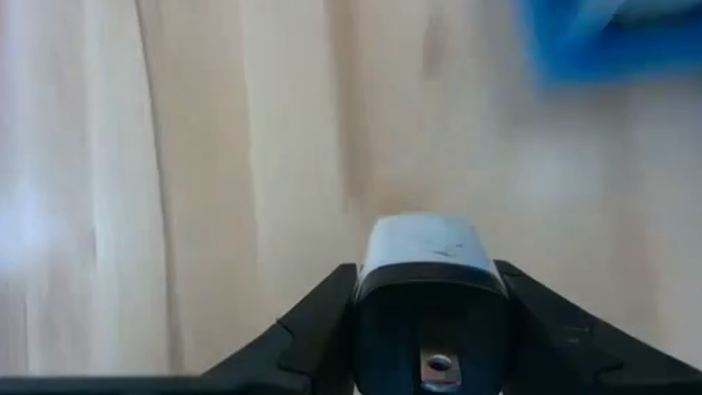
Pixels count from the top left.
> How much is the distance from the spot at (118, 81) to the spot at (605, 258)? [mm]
241 millimetres or so.
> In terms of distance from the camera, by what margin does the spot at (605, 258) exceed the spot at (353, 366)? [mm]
Close to 90 millimetres.
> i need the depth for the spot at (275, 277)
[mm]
Roughly 210 millimetres from the viewpoint.
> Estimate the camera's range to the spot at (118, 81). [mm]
Maybe 232 millimetres.
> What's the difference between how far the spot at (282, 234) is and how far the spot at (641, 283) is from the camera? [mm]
Close to 37 millimetres.
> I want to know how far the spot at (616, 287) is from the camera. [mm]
Depth: 175 millimetres.
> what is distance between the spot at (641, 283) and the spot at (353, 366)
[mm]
It comes to 146 millimetres.
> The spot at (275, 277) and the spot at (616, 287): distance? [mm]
Looks like 147 millimetres.
